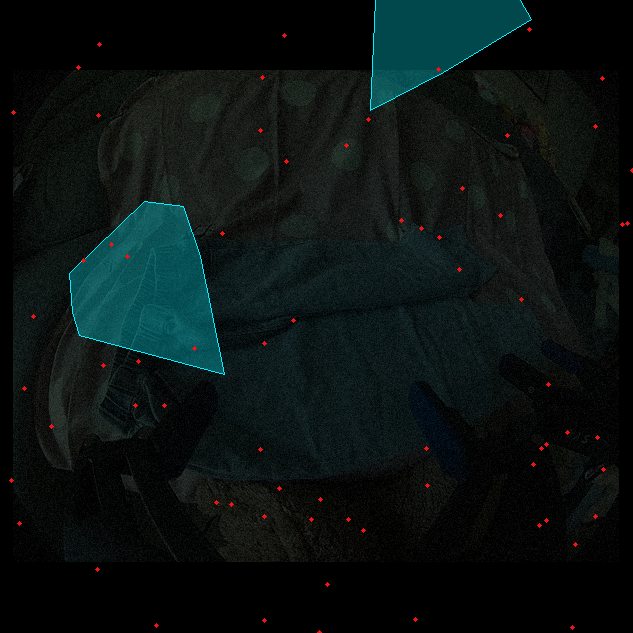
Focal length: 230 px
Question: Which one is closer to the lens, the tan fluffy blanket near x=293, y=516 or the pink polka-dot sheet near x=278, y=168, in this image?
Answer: Closer: the tan fluffy blanket

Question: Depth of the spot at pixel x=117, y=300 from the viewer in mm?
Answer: Approximately 240 millimetres.

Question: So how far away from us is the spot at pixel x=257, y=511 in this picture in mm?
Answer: Approximately 124 millimetres.

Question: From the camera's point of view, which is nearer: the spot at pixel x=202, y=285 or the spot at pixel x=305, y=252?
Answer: The spot at pixel x=202, y=285 is nearer the lens.

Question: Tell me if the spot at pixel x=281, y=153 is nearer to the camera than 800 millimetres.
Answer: yep

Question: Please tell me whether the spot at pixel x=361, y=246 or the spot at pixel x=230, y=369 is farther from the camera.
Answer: The spot at pixel x=361, y=246 is further.

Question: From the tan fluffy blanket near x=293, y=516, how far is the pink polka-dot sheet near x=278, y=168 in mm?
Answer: Best guess: 507 millimetres.

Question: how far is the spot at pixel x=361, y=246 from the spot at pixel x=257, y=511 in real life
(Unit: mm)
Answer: Somewhere around 385 millimetres.

